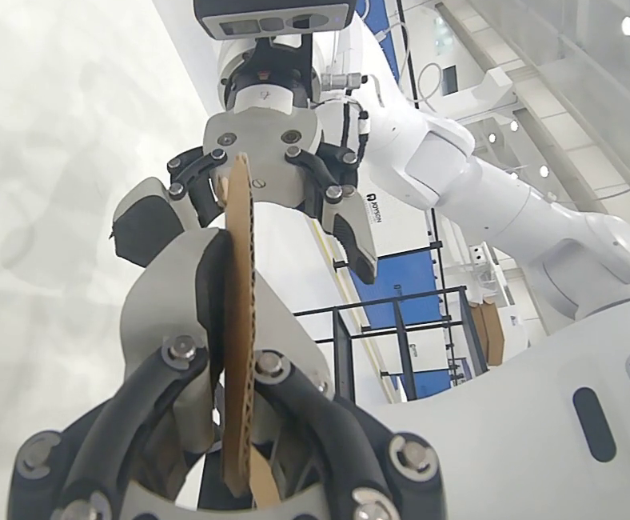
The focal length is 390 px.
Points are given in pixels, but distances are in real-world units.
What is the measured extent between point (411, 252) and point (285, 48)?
3.85 metres

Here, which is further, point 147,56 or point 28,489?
point 147,56

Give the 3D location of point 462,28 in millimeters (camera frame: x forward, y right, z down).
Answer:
(6186, 2201, -3473)

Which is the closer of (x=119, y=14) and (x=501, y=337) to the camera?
(x=119, y=14)

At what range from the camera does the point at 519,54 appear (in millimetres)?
5967

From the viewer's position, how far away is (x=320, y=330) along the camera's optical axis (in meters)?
2.87

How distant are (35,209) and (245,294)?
0.26 metres

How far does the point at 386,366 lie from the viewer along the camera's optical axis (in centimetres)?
437.4

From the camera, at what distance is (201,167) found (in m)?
0.21

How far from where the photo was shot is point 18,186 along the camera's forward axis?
251 millimetres

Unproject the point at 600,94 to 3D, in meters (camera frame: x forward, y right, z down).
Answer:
(4.985, 3.290, -1.924)

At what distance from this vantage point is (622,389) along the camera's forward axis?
1.283 feet

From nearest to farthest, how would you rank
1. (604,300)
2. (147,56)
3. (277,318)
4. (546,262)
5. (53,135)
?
(277,318) → (53,135) → (147,56) → (604,300) → (546,262)

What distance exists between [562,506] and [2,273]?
0.52 meters

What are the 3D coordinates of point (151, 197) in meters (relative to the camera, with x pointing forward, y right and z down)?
(0.193, -0.086, -0.034)

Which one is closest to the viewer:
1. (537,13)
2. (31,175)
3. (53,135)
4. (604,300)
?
(31,175)

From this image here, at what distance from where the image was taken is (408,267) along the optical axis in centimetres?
402.5

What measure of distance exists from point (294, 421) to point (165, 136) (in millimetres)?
497

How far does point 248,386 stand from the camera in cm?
8.8

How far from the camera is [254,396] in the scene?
89 millimetres

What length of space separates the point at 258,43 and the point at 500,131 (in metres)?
6.53

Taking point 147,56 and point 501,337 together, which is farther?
point 501,337

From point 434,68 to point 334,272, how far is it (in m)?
3.61
